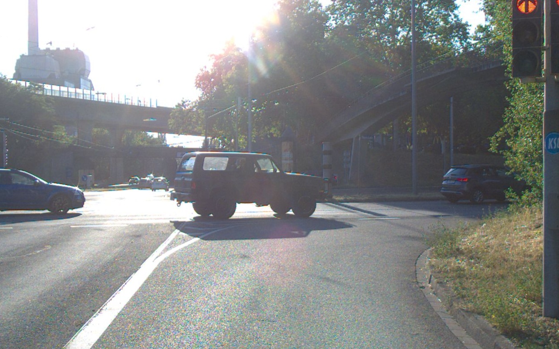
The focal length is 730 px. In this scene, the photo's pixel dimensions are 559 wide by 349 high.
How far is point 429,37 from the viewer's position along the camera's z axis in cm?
7570

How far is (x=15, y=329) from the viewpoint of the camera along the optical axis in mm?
6931

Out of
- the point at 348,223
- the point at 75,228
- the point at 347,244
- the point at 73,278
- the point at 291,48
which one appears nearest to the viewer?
the point at 73,278

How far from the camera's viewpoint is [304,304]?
8.39m

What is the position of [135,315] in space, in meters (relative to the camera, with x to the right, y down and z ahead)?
(-1.50, 1.40, 7.52)

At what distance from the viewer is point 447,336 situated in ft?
22.7

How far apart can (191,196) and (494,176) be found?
1525cm

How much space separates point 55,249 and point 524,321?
9549 millimetres

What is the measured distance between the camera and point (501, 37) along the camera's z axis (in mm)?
11979

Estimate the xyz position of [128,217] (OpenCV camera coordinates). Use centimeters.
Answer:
(-468, 127, 2245)

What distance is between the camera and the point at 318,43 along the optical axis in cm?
7704

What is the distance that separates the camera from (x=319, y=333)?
671 cm

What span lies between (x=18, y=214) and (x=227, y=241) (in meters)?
11.5

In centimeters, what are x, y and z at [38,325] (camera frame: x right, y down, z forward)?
(-237, 141, 706)

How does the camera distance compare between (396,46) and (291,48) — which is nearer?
(396,46)

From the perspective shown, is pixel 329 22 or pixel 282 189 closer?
pixel 282 189

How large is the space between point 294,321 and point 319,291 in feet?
6.24

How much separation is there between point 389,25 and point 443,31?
631 cm

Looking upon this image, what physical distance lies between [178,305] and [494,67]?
104ft

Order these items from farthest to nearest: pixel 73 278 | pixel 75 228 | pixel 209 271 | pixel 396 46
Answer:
pixel 396 46, pixel 75 228, pixel 209 271, pixel 73 278

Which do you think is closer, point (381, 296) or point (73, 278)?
point (381, 296)

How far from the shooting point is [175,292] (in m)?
9.00

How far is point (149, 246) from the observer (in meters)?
14.3
